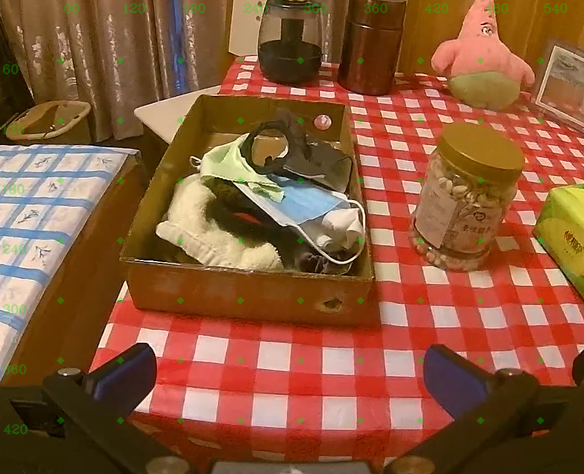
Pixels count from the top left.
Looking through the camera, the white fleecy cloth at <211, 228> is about 38.7 centimetres away.
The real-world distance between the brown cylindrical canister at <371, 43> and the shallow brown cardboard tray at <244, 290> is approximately 57.8 centimetres.
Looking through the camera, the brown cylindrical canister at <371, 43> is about 71.5 centimetres away.
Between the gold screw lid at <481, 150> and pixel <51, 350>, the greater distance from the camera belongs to pixel <51, 350>.
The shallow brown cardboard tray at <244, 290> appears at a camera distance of 35.1 centimetres.
